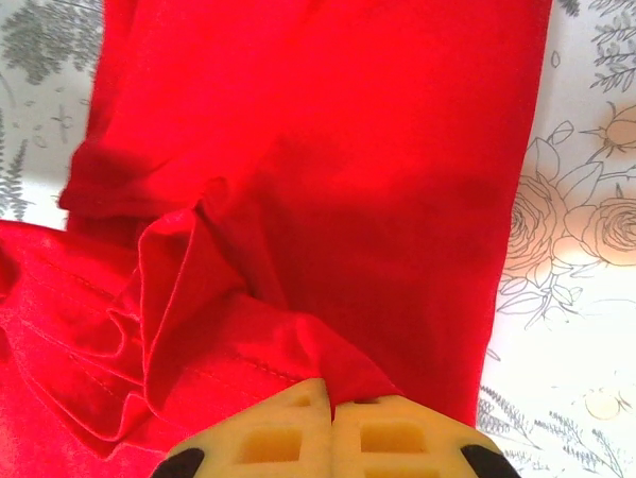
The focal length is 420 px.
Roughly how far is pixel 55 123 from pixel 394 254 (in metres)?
0.199

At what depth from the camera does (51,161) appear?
0.228 meters

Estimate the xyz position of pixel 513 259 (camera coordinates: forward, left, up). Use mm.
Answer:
(164, -78, -8)

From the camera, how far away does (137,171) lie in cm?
19.3

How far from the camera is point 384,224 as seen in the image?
15.9 cm

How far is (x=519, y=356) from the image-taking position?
0.162 meters

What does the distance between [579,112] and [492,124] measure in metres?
0.040

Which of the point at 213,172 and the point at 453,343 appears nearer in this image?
the point at 453,343

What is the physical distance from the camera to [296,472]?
0.057 meters

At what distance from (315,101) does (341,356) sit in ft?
0.379

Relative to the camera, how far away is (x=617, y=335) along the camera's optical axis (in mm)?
153

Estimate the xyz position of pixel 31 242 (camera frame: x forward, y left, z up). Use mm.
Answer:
(145, 100, -1)

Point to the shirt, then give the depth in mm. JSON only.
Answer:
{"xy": [365, 178], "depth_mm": 162}

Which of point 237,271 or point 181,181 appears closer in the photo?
point 237,271

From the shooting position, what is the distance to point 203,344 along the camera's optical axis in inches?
4.98

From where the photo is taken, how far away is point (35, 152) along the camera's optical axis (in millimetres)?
231

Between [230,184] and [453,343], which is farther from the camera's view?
[230,184]

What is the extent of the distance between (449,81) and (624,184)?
7.8cm
